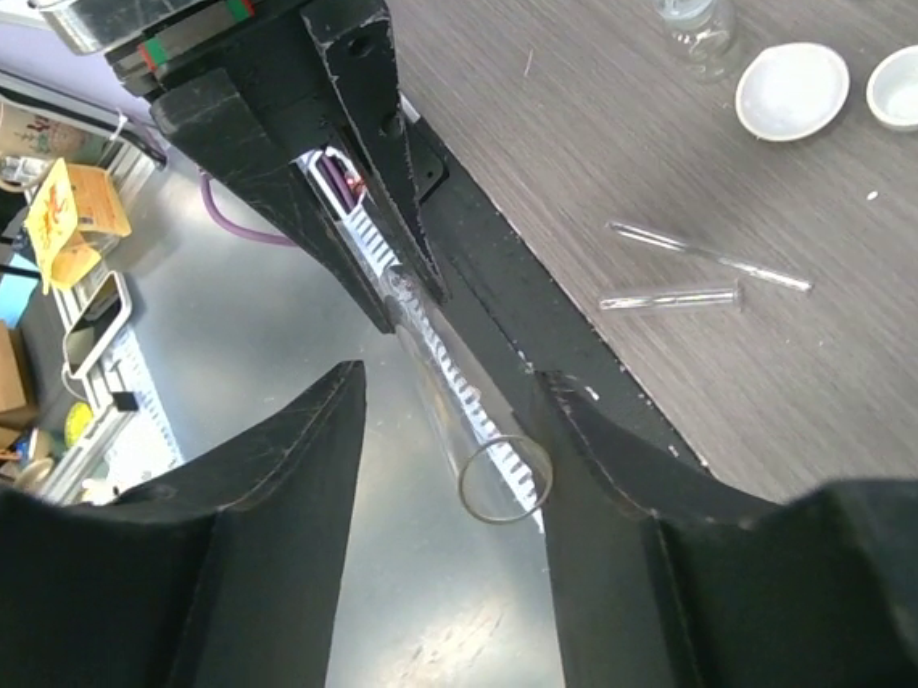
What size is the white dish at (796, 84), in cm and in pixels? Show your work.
Physical size ~ 6.3 cm
Edges: (793, 44), (793, 139)
Apparent size = 139 - 44 = 95 px
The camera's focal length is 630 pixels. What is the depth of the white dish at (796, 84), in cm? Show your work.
Depth = focal length * physical size / apparent size = 630 * 6.3 / 95 = 41.8 cm
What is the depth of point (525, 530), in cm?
48.7
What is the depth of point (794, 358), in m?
0.403
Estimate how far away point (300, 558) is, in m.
0.083
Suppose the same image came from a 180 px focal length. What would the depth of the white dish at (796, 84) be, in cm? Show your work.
Depth = focal length * physical size / apparent size = 180 * 6.3 / 95 = 11.9 cm
